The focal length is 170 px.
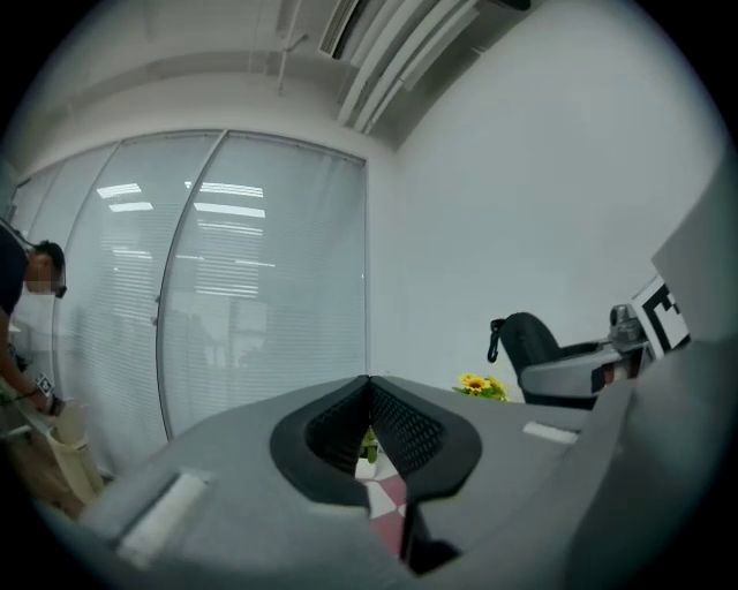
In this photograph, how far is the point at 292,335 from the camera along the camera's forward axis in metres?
0.792

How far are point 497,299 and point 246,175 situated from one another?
145.1 centimetres

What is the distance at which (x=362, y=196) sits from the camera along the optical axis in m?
1.136

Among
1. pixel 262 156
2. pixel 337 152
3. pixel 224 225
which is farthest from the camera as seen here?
pixel 337 152

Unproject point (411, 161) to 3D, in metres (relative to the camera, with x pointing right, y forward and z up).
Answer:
(0.322, 1.150, 1.042)

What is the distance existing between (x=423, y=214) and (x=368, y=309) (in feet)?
2.206

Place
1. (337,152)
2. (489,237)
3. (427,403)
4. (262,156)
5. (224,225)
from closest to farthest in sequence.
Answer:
1. (427,403)
2. (489,237)
3. (224,225)
4. (262,156)
5. (337,152)

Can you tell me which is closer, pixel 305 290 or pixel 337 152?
pixel 305 290

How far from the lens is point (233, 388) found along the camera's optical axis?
2.023 ft

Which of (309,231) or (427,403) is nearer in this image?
(427,403)

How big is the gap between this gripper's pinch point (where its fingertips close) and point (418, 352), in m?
0.900

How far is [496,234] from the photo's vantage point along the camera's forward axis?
58.9 centimetres

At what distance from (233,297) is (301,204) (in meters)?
0.645

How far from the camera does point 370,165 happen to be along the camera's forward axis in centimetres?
121.1

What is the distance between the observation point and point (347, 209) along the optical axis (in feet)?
3.485

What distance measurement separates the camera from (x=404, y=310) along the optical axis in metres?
1.074

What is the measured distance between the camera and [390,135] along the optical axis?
4.661 feet

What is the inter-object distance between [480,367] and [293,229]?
1116 millimetres

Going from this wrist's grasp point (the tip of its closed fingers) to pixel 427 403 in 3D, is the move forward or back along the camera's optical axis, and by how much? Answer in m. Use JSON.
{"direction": "back", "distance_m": 0.047}

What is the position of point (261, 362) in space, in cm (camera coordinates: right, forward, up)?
(-50.5, 70.2, -31.6)

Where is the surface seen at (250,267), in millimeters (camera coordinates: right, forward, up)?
(-585, 754, 132)

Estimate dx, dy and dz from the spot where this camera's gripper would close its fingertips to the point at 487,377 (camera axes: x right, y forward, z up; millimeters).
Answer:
(439, 444, -263)

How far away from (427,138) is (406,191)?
1.451 feet

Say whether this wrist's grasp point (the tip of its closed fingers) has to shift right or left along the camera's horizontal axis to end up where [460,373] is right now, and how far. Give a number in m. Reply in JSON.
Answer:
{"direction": "right", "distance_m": 0.389}

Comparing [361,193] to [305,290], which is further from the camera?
[361,193]

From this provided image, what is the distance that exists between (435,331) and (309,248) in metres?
0.798

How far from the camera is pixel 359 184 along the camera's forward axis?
44.98 inches
